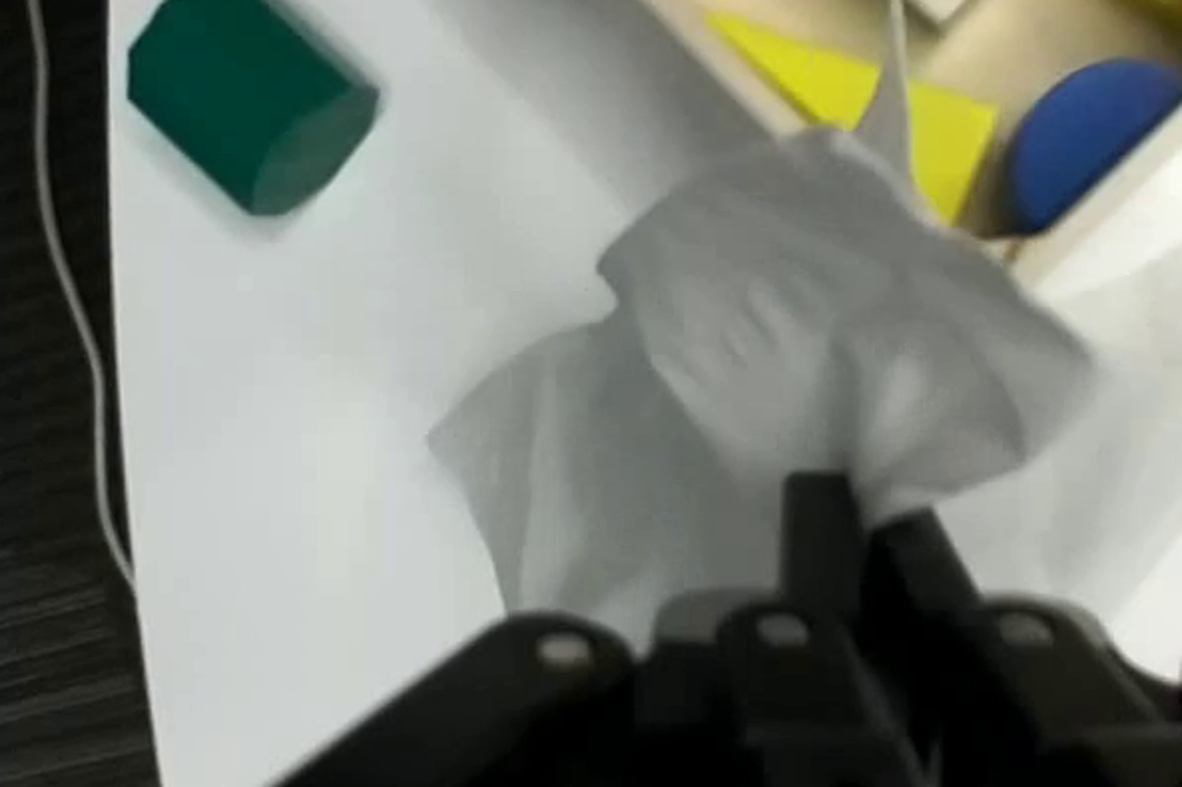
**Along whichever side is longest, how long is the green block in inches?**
2

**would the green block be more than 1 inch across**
yes

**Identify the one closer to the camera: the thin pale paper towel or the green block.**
thin pale paper towel

